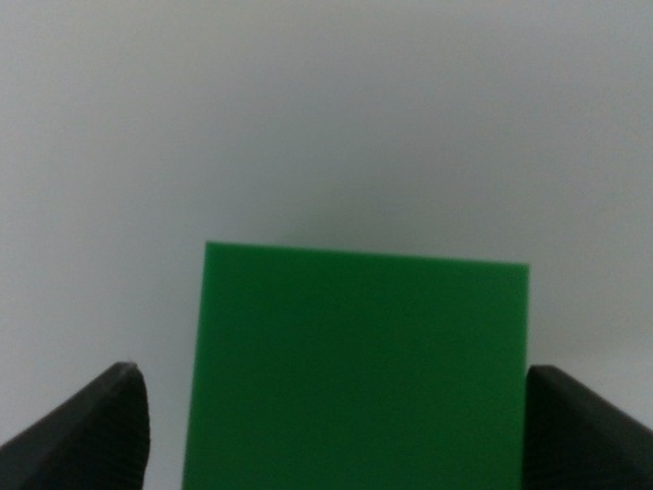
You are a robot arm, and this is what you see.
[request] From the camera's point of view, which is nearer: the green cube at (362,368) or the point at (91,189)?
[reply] the green cube at (362,368)
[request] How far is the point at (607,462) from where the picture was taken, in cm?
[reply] about 9.0 centimetres
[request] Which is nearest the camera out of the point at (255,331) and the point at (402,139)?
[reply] the point at (255,331)
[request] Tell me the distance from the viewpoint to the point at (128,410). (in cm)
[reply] about 10.5 centimetres
